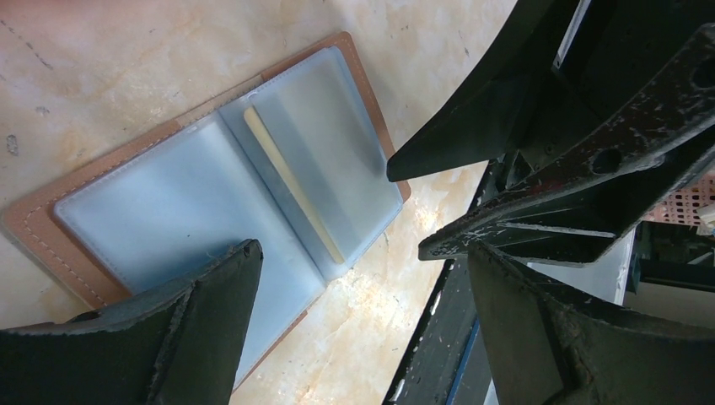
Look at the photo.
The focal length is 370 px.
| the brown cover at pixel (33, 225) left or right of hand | left |
